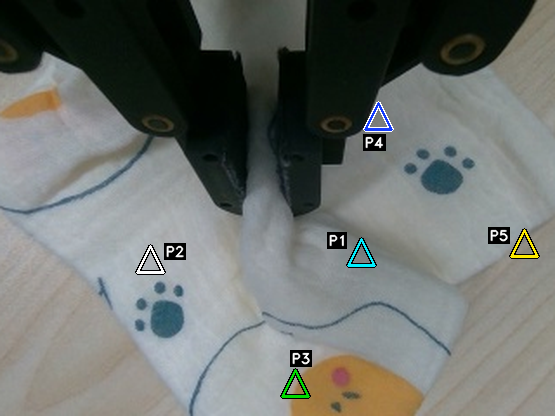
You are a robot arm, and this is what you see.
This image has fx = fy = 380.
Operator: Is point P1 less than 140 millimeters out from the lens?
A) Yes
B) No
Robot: A
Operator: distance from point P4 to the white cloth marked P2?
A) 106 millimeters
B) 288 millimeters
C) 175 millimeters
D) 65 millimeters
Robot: D
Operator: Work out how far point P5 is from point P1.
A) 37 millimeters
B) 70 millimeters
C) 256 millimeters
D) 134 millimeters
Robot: B
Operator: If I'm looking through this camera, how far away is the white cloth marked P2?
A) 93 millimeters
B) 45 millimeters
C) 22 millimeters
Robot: A
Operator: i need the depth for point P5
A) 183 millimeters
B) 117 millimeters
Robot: B
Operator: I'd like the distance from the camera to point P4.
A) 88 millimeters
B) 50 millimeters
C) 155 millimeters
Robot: A
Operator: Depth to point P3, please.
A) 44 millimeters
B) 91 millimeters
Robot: B
